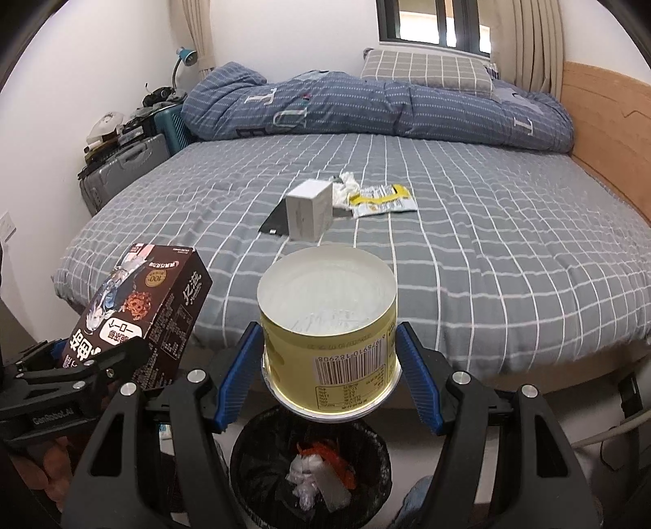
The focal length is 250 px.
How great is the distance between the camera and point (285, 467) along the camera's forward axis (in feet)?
1.535

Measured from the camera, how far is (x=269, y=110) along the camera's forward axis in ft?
2.830

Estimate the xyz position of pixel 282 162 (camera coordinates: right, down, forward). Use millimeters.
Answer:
(-134, -281, 635)

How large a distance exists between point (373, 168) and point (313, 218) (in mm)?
307

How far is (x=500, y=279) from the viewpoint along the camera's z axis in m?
0.268

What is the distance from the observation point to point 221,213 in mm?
416

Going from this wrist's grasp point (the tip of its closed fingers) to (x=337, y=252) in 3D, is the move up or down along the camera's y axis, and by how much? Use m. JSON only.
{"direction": "up", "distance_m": 0.043}

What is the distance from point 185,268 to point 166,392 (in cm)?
12.6

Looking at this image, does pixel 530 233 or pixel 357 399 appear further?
pixel 530 233

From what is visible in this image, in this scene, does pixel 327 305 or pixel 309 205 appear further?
pixel 309 205

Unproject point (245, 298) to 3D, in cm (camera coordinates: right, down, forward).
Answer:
(-9.9, 3.9, 27.6)

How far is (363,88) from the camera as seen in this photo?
756mm

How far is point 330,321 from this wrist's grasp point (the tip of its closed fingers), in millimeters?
37

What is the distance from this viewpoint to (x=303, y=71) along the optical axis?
1079 mm

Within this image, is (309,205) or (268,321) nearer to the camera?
(268,321)

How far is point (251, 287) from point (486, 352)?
0.282m

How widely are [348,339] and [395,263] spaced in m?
0.207

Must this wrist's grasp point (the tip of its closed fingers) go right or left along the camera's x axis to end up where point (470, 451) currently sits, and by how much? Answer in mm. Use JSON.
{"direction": "right", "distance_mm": 32}

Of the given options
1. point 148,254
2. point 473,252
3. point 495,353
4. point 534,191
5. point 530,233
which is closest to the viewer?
point 148,254

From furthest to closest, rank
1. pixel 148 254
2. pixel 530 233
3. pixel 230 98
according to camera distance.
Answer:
1. pixel 230 98
2. pixel 530 233
3. pixel 148 254

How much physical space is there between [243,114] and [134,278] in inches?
40.10

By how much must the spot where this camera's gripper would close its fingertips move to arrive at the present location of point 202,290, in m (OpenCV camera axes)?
(-0.106, -0.016, 0.055)

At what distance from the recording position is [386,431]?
0.564 m

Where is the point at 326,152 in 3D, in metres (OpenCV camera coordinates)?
(-0.016, -0.333, 0.692)

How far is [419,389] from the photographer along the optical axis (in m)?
0.075

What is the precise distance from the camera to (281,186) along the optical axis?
19.34 inches

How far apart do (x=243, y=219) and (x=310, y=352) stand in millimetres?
352
